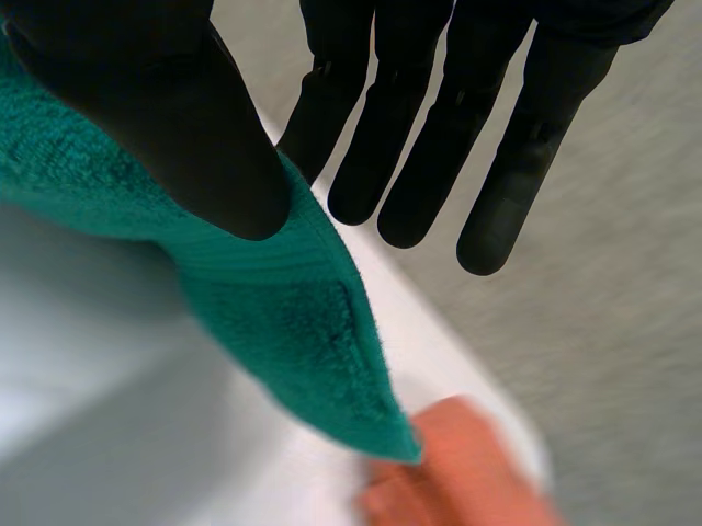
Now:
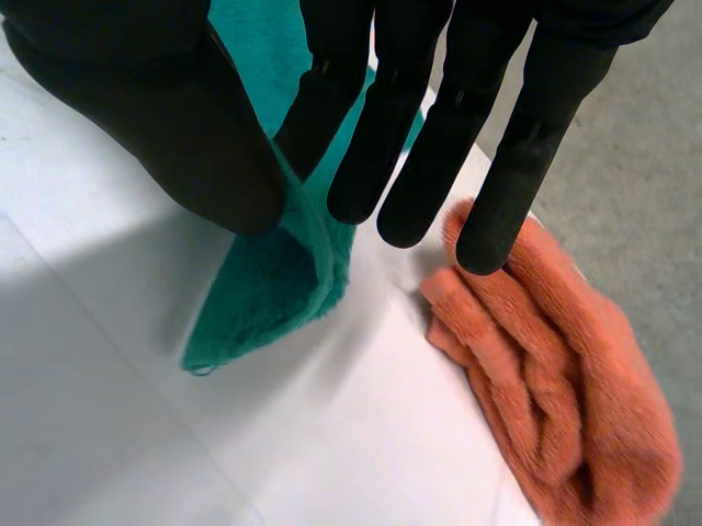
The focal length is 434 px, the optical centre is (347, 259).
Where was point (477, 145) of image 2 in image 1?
[424, 301]
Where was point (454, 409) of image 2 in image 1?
out of view
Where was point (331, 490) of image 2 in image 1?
out of view
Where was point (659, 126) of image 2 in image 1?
[571, 294]
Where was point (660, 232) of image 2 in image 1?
[585, 382]
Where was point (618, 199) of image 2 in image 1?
[546, 352]
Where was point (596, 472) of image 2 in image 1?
out of view
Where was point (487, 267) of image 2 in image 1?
on the gripper
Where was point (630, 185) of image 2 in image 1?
[554, 341]
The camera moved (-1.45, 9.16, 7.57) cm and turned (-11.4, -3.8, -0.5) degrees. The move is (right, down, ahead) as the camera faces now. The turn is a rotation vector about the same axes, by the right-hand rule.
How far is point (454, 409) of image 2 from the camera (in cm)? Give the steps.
Match in image 1: out of view, so can't triangulate
Depth ≈ 24.4 cm
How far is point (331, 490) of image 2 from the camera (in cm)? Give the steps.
Match in image 1: out of view, so can't triangulate
Depth ≈ 17.4 cm
